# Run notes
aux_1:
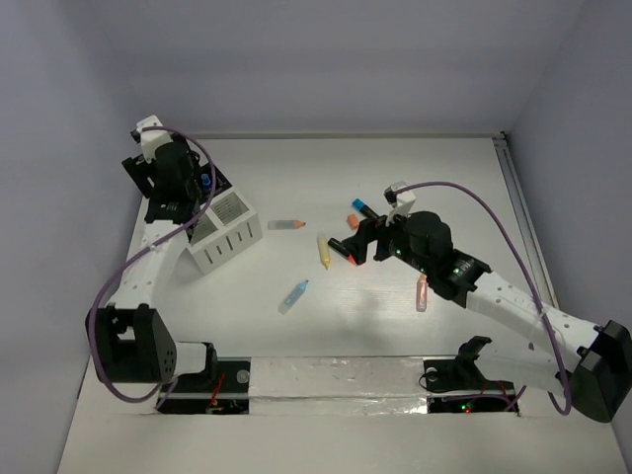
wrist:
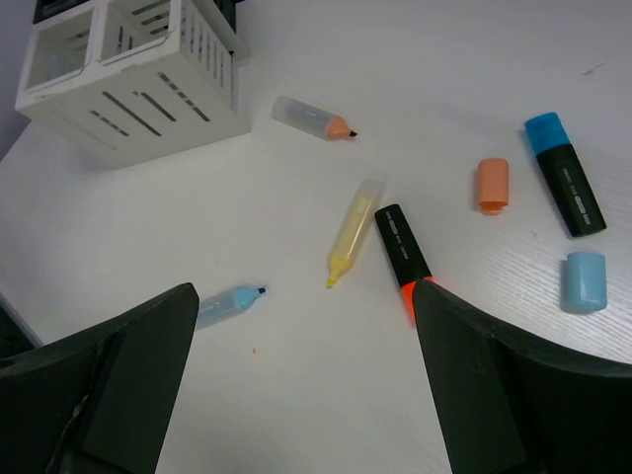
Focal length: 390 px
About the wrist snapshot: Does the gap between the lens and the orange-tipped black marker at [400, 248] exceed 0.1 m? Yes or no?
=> yes
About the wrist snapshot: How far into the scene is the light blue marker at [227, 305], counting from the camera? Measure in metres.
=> about 0.36 m
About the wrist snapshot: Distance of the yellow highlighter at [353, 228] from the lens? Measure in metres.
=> about 0.35 m
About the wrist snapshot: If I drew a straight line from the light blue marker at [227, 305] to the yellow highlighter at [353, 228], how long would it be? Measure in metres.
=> about 0.14 m
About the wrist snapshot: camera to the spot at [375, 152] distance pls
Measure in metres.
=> about 0.37 m
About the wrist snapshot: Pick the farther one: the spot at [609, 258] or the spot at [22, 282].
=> the spot at [22, 282]
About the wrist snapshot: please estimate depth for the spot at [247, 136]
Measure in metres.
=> about 0.43 m
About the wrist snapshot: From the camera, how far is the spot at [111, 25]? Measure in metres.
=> about 0.37 m
